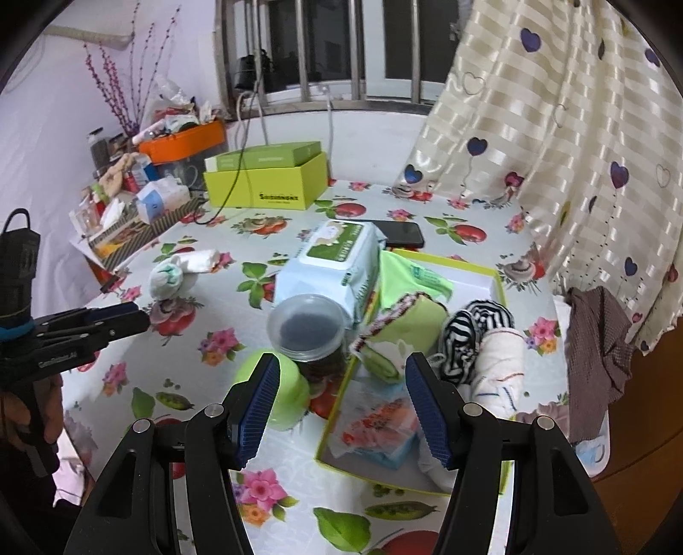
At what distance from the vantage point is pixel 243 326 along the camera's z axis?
0.997ft

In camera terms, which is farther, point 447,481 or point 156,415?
point 156,415

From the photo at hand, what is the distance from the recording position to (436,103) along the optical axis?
42.4 cm

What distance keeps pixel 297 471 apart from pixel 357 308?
0.173 meters

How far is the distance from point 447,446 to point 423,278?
0.830ft

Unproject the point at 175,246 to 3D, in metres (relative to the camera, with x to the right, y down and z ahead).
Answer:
(-0.341, -0.091, 0.459)

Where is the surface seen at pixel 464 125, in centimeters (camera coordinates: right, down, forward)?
(25.0, -33.2, 41.1)

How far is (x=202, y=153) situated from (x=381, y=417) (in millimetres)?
822

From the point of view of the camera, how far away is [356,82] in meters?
0.469

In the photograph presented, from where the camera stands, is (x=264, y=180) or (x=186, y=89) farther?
(x=186, y=89)

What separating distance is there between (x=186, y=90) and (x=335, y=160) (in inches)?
24.45

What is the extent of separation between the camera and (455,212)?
0.520 m

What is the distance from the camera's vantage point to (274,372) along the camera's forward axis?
0.110 metres

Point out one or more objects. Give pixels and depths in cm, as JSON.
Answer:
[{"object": "black-and-white striped roll", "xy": [474, 335], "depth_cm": 22.2}, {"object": "green cloth roll", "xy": [410, 329], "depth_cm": 23.2}, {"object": "lidded jar", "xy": [307, 329], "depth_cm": 22.6}, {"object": "black phone", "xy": [401, 235], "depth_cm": 42.7}, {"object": "white roll", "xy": [499, 363], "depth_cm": 17.6}, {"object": "floral tissue pack", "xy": [380, 429], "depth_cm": 15.6}]

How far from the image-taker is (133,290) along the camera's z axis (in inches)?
14.29

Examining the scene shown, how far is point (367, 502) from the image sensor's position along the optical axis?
15.9 centimetres

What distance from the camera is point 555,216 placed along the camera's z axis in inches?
17.38
